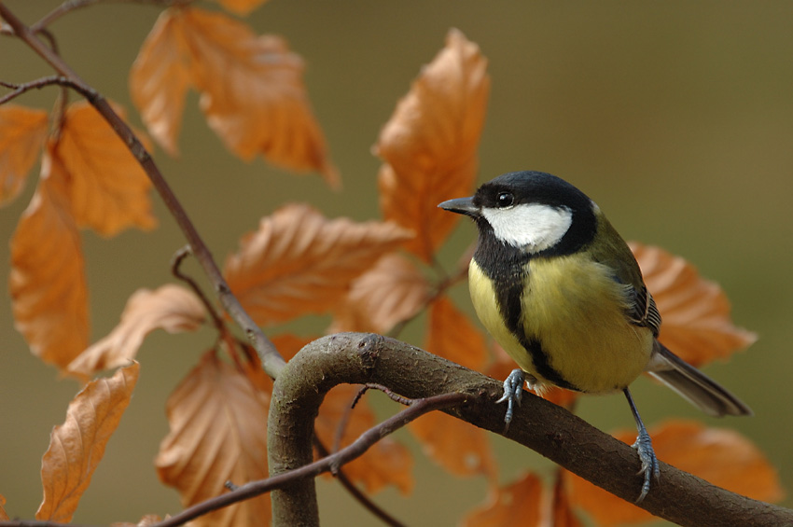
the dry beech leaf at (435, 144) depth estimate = 31 centimeters
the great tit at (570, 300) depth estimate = 30 centimeters
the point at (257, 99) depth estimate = 35 centimeters
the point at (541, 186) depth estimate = 31 centimeters
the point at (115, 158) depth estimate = 33 centimeters
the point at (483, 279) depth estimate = 31 centimeters
